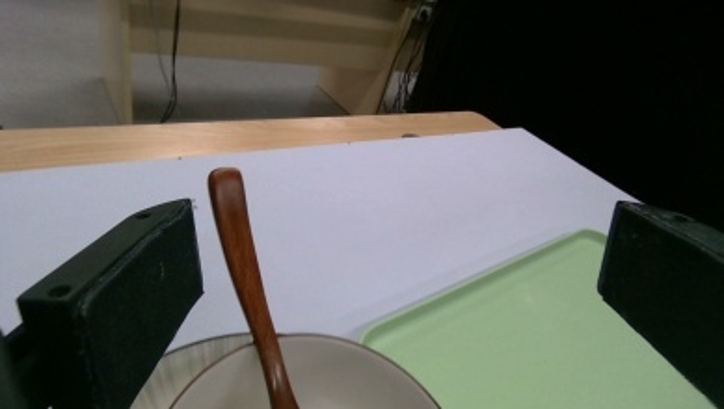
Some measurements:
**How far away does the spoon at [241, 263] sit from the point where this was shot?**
6.5 inches.

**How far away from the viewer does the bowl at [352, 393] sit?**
7.1 inches.

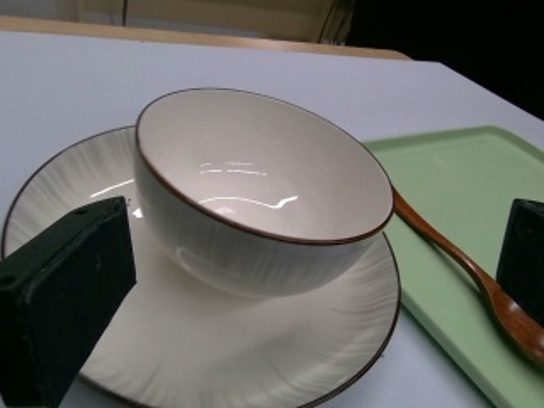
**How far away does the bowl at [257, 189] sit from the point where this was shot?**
8.2 inches.

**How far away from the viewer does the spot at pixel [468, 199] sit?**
13.0 inches.

